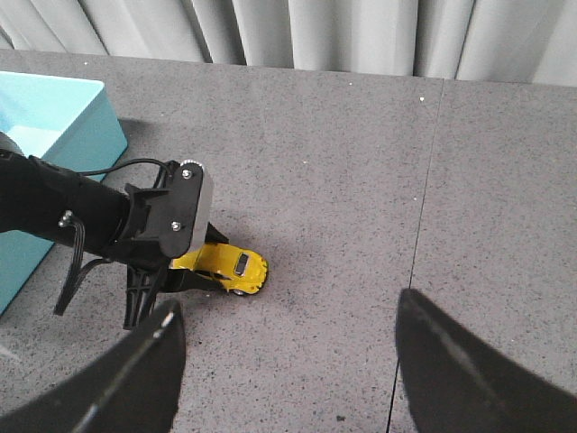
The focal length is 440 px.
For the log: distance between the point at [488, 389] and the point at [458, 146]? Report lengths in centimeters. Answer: 53.6 centimeters.
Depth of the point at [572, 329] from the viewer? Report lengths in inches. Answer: 15.9 inches.
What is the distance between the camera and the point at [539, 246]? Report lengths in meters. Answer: 0.460 meters.
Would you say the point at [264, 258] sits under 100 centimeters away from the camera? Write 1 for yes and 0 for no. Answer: 1
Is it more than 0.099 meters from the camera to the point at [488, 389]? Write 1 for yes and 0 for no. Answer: 0
